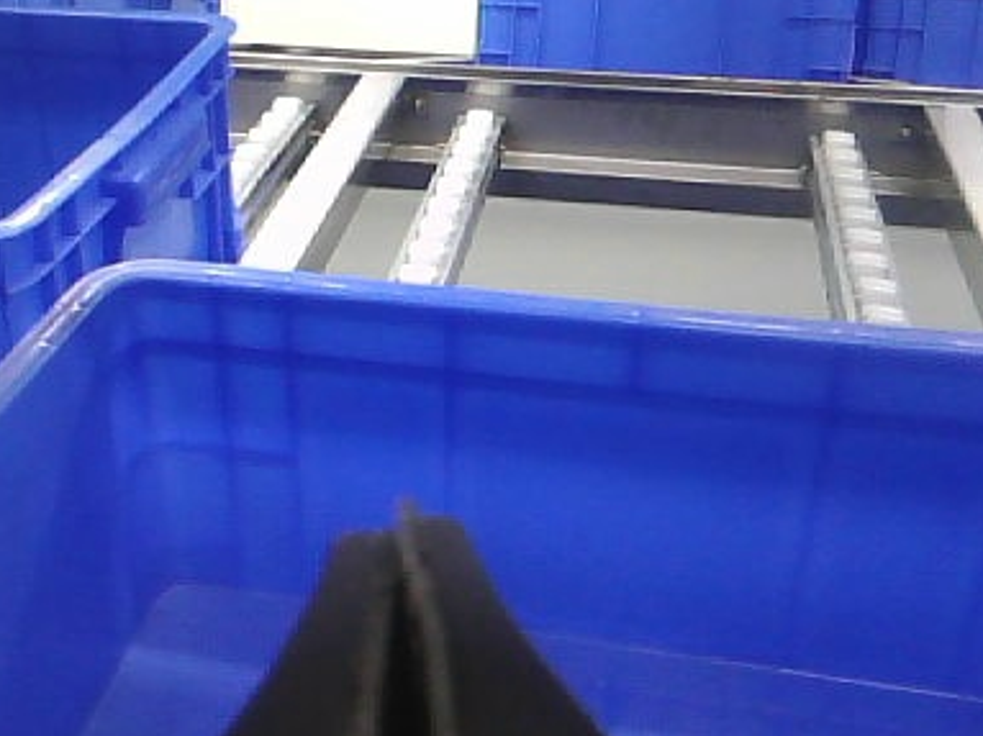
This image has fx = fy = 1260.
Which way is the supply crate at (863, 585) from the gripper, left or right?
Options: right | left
right
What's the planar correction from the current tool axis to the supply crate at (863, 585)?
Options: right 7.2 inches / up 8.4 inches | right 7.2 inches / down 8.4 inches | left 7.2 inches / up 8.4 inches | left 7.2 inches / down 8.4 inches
right 7.2 inches / down 8.4 inches
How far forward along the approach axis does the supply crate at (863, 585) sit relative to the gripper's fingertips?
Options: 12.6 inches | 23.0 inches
12.6 inches
